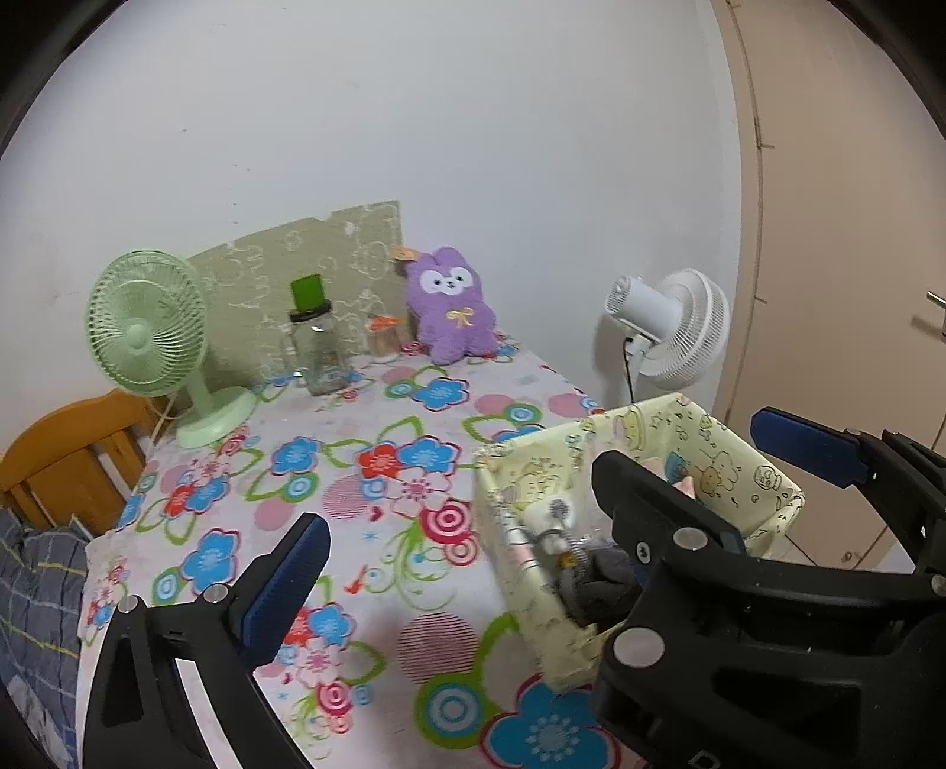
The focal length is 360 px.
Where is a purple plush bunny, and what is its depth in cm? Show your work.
Position in the image: (444, 289)
Edges: (417, 316), (482, 295)
Apparent size = √((482 - 417)² + (316 - 295)²) = 68 px
Real size ≈ 11.8 cm
Depth = focal length × real size / apparent size = 360 × 11.8 / 68 = 62.5 cm
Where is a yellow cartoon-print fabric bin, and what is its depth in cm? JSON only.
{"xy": [668, 428], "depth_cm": 29.2}
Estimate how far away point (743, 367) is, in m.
0.996
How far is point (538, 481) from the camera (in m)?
0.269
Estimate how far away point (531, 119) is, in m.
0.556
